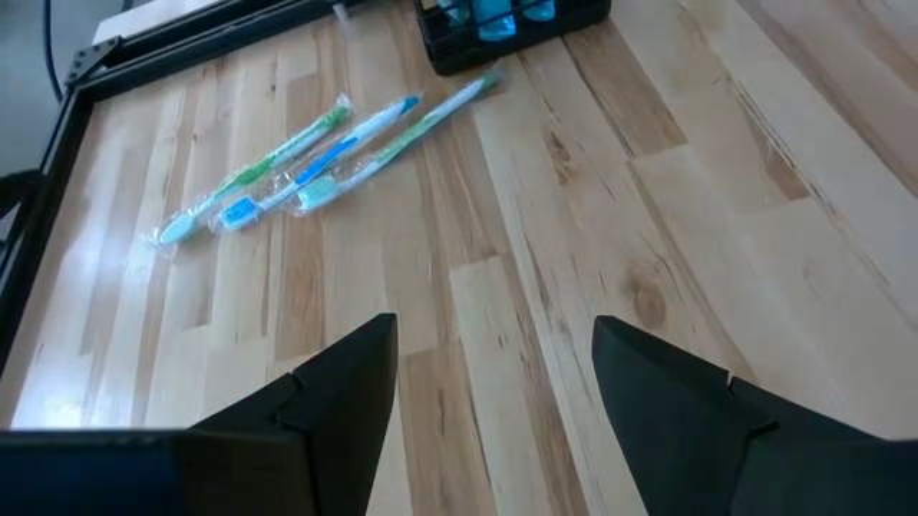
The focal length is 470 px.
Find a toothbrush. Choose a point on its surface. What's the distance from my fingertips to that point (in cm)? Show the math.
Where the fingertips would meet: pixel (504, 343), depth ≈ 11.0 cm
Toothbrush: pixel (182, 227), depth ≈ 36.7 cm
Ahead = object depth − fingertip depth = 36.7 − 11.0 = 25.7 cm
Right of the fingertips ≈ -23.2 cm
Down from the fingertips ≈ -4.7 cm
Total distance = √(ahead² + right² + down²) = √(25.7² + (-23.2)² + (-4.7)²) = 34.9 cm
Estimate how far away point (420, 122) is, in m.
0.366
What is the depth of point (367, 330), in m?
0.094
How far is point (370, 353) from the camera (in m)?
0.083
